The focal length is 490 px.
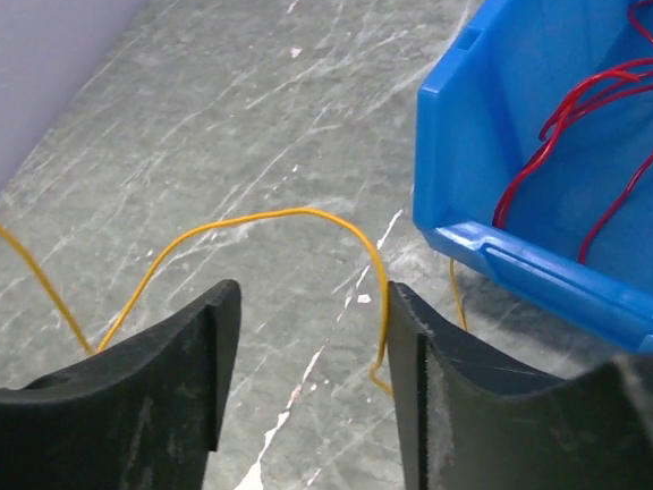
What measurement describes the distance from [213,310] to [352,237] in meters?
0.217

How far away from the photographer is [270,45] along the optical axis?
472 mm

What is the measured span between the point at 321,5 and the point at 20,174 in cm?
41.2

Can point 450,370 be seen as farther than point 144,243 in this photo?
No

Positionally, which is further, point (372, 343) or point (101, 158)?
point (101, 158)

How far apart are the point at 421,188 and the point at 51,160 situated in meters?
0.504

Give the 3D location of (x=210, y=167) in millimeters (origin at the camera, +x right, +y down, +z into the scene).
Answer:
(-101, -68, 429)

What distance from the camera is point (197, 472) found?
10.5 cm

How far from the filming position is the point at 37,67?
0.600 meters

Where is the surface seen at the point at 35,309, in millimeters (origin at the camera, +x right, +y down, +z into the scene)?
(-268, 59, 453)

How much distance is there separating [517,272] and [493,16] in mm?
111

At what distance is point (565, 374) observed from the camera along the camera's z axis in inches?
9.24

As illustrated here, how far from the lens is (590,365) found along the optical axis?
0.231 meters

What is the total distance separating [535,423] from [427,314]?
66mm

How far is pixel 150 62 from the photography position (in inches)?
22.28

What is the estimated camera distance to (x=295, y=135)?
15.66 inches

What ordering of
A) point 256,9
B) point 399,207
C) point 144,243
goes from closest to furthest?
point 399,207 < point 144,243 < point 256,9

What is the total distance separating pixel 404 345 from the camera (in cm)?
10.8

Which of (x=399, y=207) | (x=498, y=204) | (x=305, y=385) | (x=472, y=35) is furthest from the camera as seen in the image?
(x=399, y=207)

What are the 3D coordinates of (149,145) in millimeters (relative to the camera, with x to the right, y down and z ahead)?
(-177, -99, 489)

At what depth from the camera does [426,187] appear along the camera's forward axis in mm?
227

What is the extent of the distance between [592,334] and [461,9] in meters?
0.275

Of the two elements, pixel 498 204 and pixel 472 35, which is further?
pixel 498 204
